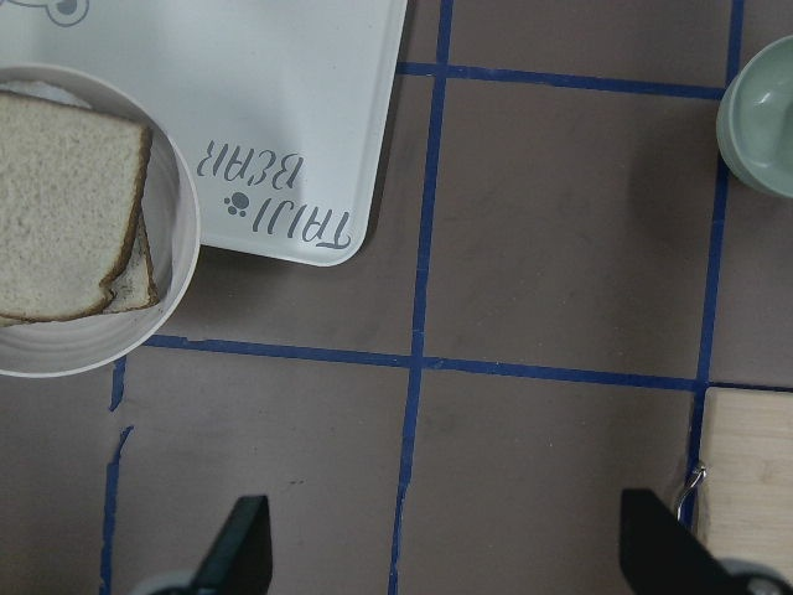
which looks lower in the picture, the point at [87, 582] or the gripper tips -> The point at [87, 582] is lower in the picture.
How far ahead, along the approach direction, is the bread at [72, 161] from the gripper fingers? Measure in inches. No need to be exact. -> The fingertips would draw level with the bread at [72, 161] after a forward move of 8 in.
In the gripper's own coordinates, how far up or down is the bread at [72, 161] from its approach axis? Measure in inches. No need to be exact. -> Seen from the wrist camera, the bread at [72, 161] sits off the gripper axis vertically, at 5 in up.
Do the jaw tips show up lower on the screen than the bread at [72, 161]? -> Yes.
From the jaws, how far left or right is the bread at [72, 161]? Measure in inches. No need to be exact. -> The left-right offset of the bread at [72, 161] with respect to the end effector is 8 in to the left.
